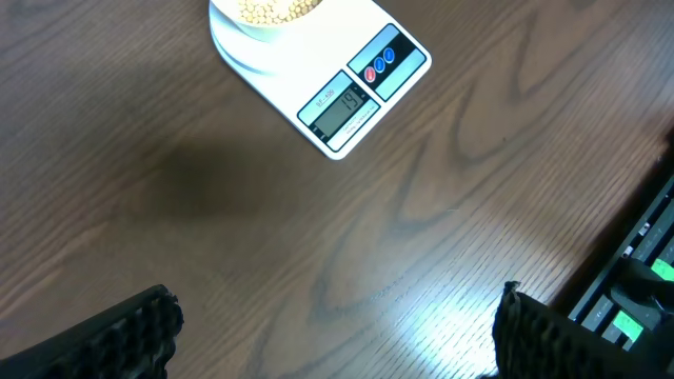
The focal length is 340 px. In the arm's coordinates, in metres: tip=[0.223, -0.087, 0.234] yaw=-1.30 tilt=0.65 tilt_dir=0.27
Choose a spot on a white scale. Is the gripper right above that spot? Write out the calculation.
White scale: pixel (335, 86)
Going straight down, the gripper lands at: (339, 272)
Offset right in the picture ≈ -0.006 m
Offset up in the picture ≈ 0.180 m
Picture right, in the arm's axes = (cos(yaw), sin(yaw)) = (cos(-1.30), sin(-1.30)) = (0.267, -0.964)
Picture up, in the arm's axes = (-sin(yaw), cos(yaw)) = (0.964, 0.267)
Move = offset right × picture right + offset up × picture up = -0.006 × (0.267, -0.964) + 0.180 × (0.964, 0.267) = (0.172, 0.054) m
Goal = tip + move = (0.223, -0.087) + (0.172, 0.054) = (0.395, -0.033) m
Length of the move = √(0.172² + 0.054²) = 0.180 m
Lined up (within 0.02 m)? 0.180 ≥ 0.02, so no
